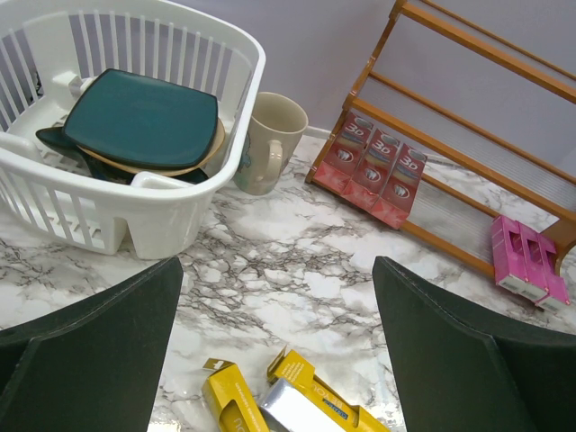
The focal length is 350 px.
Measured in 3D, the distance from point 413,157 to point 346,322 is 36.3 cm.
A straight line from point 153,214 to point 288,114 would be 27.3 cm long.
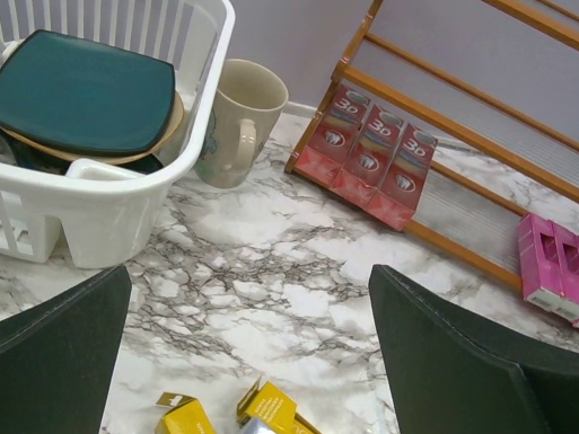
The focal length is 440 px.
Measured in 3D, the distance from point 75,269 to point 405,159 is 45.8 cm.
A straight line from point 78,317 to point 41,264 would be 37.6 cm long.
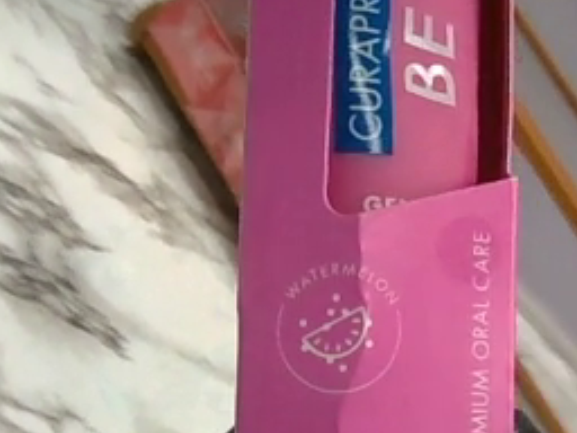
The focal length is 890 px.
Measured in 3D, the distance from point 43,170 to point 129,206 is 4.5 cm.
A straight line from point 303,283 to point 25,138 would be 35.2 cm long.
